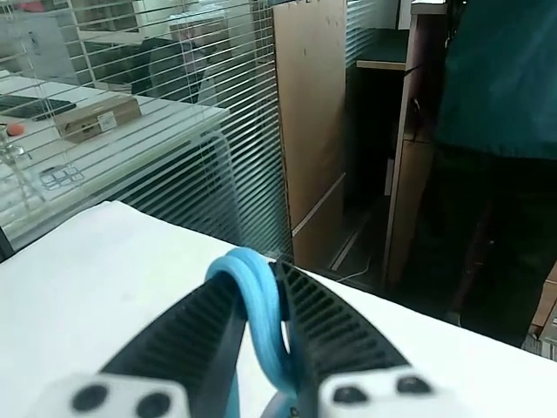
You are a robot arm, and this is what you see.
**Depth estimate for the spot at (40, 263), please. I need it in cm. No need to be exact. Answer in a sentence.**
The spot at (40, 263) appears at a camera distance of 58 cm.

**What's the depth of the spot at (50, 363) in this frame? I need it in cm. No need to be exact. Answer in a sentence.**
The spot at (50, 363) is at a depth of 43 cm.

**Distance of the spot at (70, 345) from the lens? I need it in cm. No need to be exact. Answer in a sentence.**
The distance from the camera to the spot at (70, 345) is 45 cm.

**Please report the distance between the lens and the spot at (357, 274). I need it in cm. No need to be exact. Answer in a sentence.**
Looking through the camera, the spot at (357, 274) is about 170 cm away.

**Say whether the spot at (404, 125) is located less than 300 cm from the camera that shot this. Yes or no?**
Yes

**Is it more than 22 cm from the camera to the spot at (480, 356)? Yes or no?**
Yes

